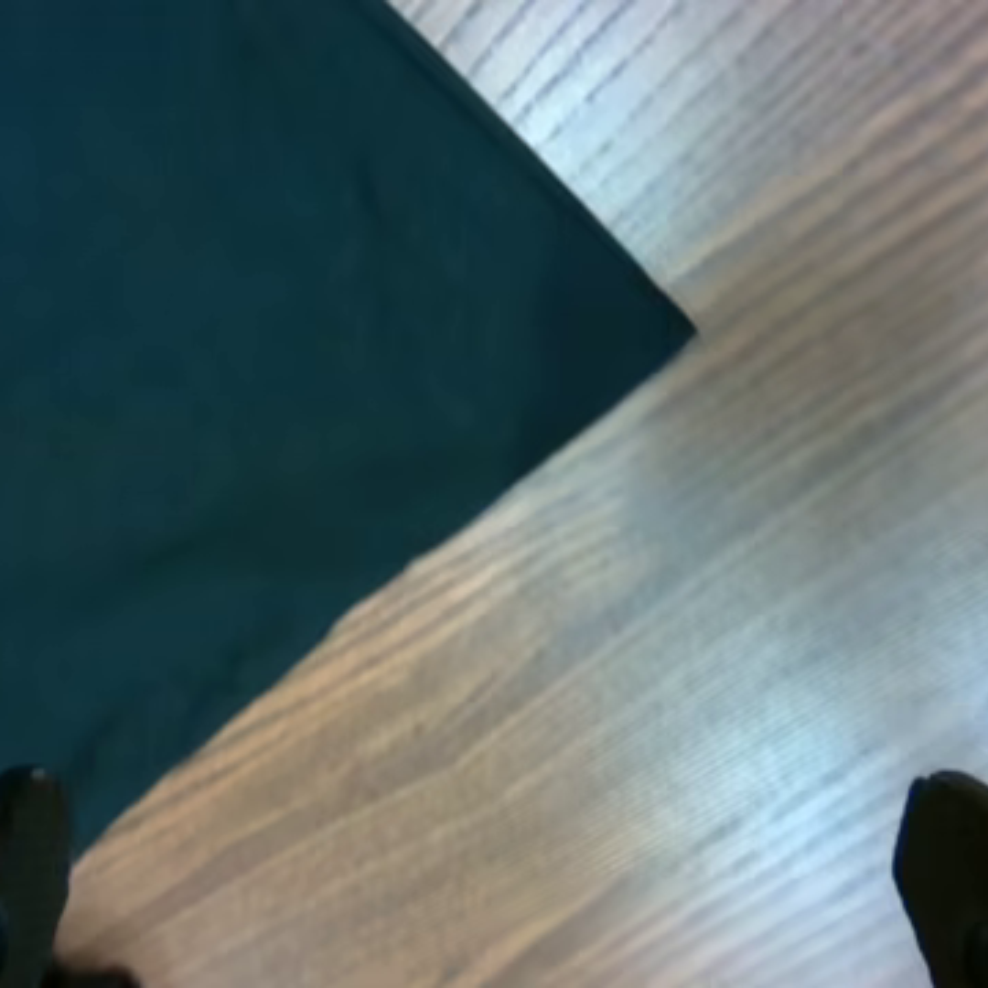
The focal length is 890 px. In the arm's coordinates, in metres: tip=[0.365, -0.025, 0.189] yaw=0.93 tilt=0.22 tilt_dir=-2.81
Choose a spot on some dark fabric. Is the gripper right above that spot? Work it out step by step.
Dark fabric: pixel (122, 303)
Where the gripper would land: (601, 419)
Gap right in the picture: about -0.163 m
Gap up in the picture: about 0.031 m
Picture right, in the arm's axes = (cos(yaw), sin(yaw)) = (cos(0.93), sin(0.93)) = (0.598, 0.802)
Picture up, in the arm's axes = (-sin(yaw), cos(yaw)) = (-0.802, 0.598)
Move = gap right * picture right + gap up * picture up = -0.163 * (0.598, 0.802) + 0.031 * (-0.802, 0.598) = (-0.122, -0.112) m
Goal = tip + move = (0.365, -0.025) + (-0.122, -0.112) = (0.243, -0.137) m
Distance to move = sqrt((-0.122)^2 + (-0.112)^2) = 0.166 m
Lined up (within 0.02 m)? 0.166 >= 0.02, so no
